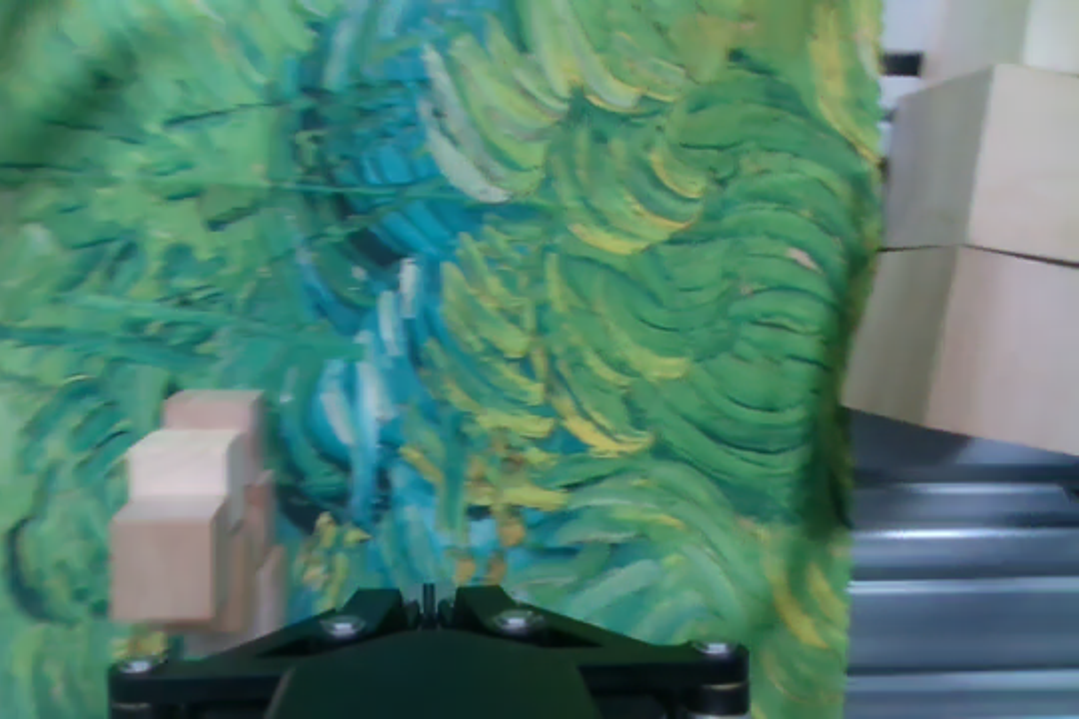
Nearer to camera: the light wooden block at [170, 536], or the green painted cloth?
I'd say the light wooden block.
